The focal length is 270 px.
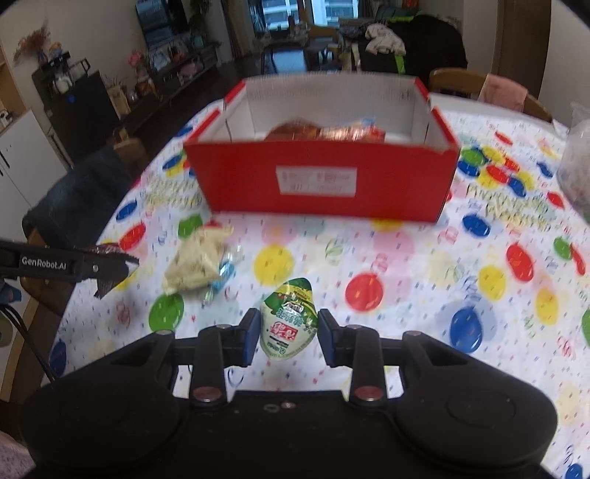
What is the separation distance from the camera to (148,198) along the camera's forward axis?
0.394 m

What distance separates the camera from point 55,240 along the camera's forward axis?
0.407 m

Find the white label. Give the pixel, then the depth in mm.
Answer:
(317,181), 271 mm

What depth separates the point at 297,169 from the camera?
0.860 ft

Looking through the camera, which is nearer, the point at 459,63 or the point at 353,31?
the point at 459,63

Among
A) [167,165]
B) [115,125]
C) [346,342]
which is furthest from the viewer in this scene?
[115,125]

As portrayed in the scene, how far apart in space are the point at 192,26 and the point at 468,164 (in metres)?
4.572

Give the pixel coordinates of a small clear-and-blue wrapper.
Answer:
(223, 273)

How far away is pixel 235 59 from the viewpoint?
375.0 centimetres

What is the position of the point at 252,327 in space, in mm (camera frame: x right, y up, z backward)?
(-16, -33, -116)

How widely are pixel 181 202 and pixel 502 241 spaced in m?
0.431

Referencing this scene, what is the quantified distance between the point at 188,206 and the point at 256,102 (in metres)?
0.209

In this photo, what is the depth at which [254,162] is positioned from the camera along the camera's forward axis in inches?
10.38

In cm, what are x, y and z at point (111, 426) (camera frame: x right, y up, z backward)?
(-3.6, -3.5, -3.8)

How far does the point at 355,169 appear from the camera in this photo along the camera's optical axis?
0.248 metres

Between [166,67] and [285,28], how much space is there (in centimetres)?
152.4

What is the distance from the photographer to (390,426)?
0.046m

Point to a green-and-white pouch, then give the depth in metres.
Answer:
(290,319), 0.139 metres

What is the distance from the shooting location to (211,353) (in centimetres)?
7.8

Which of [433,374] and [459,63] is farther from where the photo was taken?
[459,63]
